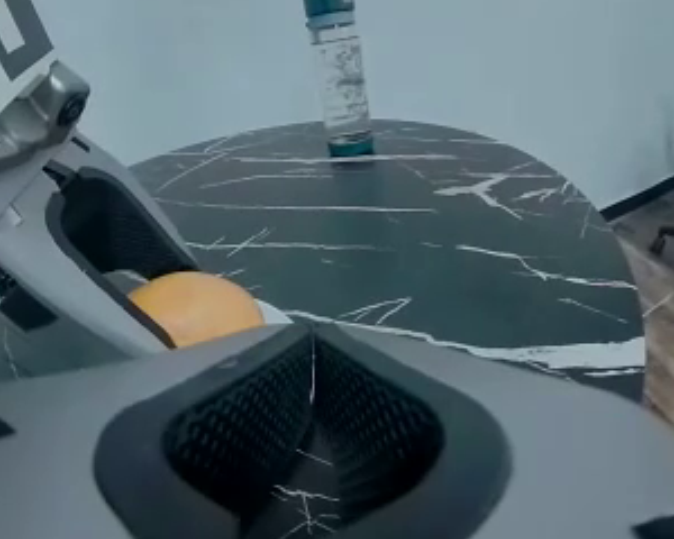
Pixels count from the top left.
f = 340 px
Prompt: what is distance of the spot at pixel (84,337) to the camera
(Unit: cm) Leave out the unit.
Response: 10.8

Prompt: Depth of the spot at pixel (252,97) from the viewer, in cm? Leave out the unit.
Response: 74.2

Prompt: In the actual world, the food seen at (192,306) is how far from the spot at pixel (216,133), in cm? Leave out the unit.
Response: 75.1

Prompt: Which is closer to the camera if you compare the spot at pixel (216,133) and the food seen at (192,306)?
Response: food seen at (192,306)

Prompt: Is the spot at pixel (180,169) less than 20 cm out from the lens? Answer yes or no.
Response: no

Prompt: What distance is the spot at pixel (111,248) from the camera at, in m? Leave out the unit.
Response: 0.174

